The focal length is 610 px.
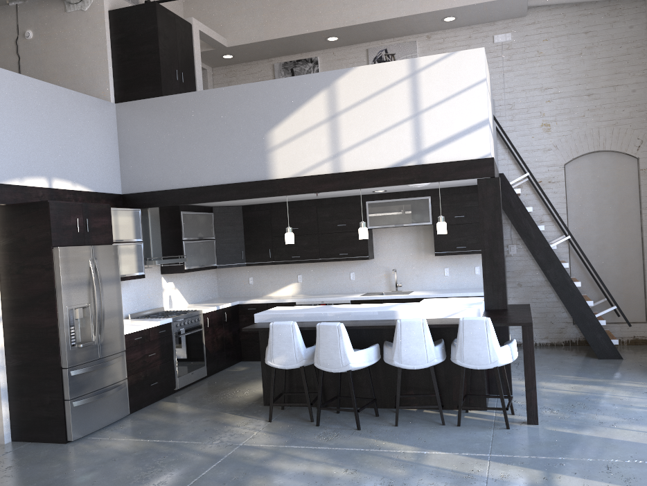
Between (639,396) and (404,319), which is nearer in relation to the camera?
(404,319)

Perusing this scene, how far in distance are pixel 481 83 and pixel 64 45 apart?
5089 mm

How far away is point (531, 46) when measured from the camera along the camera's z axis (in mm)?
8602

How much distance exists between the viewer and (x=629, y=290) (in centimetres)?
835

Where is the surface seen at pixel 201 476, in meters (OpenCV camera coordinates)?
(-0.89, 1.71, 4.48)

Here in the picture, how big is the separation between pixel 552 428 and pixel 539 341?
379cm

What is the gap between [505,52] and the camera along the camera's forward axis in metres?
8.71

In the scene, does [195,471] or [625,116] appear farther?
[625,116]

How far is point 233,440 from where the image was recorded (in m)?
5.27

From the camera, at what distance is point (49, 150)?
6375 mm

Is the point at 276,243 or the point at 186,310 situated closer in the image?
the point at 186,310

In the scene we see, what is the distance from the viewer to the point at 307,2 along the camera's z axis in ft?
28.6

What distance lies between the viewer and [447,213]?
27.2 ft

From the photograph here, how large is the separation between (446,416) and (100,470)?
2982mm

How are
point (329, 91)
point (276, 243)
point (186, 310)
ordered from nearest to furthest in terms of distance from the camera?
point (329, 91)
point (186, 310)
point (276, 243)

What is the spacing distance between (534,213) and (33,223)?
638cm

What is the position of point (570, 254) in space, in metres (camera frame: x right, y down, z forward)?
(3.44, 0.16, 8.57)

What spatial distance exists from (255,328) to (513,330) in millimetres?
4411

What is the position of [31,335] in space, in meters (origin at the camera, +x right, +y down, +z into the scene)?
(-2.65, 0.84, 5.57)

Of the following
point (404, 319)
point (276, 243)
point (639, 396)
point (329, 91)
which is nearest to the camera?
point (404, 319)

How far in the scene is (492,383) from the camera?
6.20m

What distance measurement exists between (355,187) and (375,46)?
11.8 feet

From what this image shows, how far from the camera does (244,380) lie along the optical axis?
25.1ft
